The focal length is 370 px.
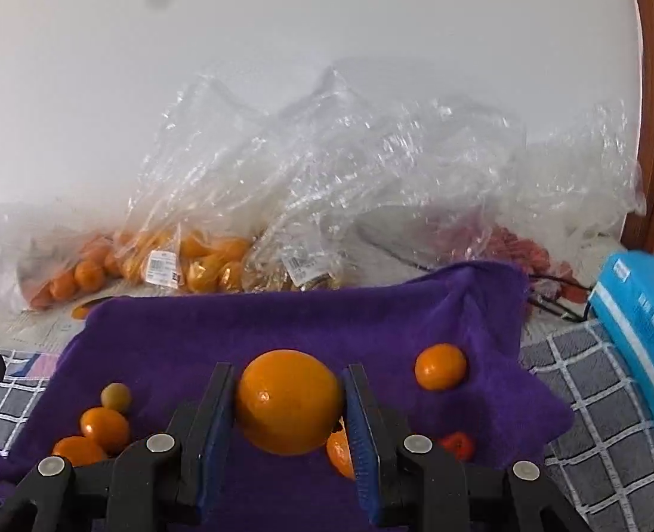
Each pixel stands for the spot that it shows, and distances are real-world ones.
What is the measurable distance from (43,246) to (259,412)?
0.41 m

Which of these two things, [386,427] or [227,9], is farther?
[227,9]

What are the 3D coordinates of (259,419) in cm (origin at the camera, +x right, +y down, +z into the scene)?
(-1.8, 4.4, 9.7)

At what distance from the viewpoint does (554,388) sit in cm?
22.2

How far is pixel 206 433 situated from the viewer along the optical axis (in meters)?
0.08

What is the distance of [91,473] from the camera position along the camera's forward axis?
61mm

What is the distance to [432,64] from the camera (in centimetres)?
34.9

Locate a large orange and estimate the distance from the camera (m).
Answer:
[287,400], 0.098 m

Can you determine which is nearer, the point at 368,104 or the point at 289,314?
the point at 289,314

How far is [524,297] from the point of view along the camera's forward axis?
0.908 ft

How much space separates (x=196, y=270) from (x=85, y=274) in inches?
6.61

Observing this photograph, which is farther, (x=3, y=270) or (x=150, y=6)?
(x=150, y=6)

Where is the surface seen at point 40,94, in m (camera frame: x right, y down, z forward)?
(-0.393, -0.251, 0.357)

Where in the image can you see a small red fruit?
(458,443)

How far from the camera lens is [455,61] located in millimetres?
345

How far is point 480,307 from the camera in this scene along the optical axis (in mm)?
262

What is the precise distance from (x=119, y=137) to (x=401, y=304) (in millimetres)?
394

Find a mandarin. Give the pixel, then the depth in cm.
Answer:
(440, 366), 22.8 cm

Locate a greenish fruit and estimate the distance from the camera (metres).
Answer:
(116, 397), 0.223 metres

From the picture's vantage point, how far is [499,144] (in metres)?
0.23

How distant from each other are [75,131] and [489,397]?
1.798 feet
